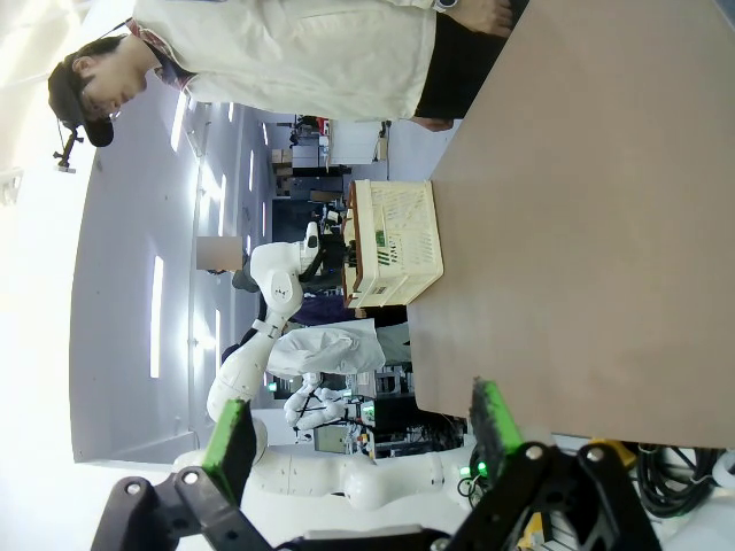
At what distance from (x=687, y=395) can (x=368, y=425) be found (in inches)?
114.61

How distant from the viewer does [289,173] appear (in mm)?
5749

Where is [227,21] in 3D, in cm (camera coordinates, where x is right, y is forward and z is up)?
(-25.3, 61.6, 47.4)

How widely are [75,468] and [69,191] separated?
163.0cm

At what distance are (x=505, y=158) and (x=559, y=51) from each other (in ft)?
0.70

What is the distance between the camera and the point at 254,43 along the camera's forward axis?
0.65 m

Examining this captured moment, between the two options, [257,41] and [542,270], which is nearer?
[542,270]

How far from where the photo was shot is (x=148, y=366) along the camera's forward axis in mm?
3032

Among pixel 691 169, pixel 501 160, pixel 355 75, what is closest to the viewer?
pixel 691 169

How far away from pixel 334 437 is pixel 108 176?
110.71 inches

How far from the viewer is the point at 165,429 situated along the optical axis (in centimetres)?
320.3

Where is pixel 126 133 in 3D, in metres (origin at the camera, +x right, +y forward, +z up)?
(-1.876, 2.714, 1.172)

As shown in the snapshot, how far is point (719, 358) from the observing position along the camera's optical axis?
25.0 cm

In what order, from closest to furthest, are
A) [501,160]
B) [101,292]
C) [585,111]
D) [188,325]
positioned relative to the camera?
[585,111], [501,160], [101,292], [188,325]

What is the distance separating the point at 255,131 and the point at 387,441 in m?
4.61

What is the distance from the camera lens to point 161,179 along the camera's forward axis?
345.3 centimetres

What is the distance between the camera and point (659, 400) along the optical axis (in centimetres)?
32.0

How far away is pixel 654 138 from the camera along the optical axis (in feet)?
1.02

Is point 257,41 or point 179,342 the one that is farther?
point 179,342

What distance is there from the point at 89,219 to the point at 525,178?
2603mm

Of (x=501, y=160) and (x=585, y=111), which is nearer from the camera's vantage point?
(x=585, y=111)

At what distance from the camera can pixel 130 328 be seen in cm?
276.7

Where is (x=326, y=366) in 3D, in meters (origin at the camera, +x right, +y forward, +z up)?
(-0.211, 2.082, -0.418)
